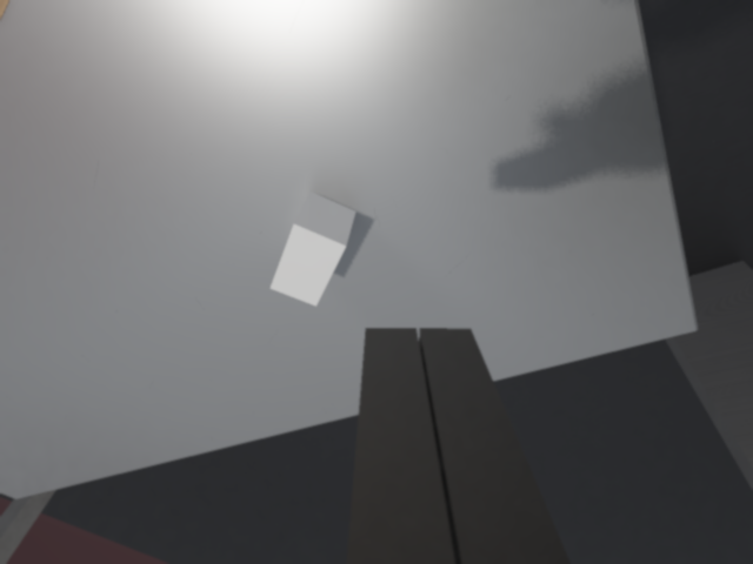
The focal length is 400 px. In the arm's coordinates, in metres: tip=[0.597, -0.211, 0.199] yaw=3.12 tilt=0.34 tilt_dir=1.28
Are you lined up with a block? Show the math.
Block: at (313, 248)
Where the gripper would land: (424, 145)
Gap right in the picture ≈ -0.059 m
Gap up in the picture ≈ -0.048 m
Picture right, in the arm's axes = (cos(yaw), sin(yaw)) = (cos(3.12), sin(3.12)) = (-1.000, 0.022)
Picture up, in the arm's axes = (-sin(yaw), cos(yaw)) = (-0.022, -1.000)
Move = gap right × picture right + gap up × picture up = -0.059 × (-1.000, 0.022) + (-0.048) × (-0.022, -1.000) = (0.060, 0.047) m
Goal = tip + move = (0.597, -0.211) + (0.060, 0.047) = (0.657, -0.164) m
Distance to move = √(0.060² + 0.047²) = 0.076 m
Lined up (within 0.02 m)? 0.076 ≥ 0.02, so no
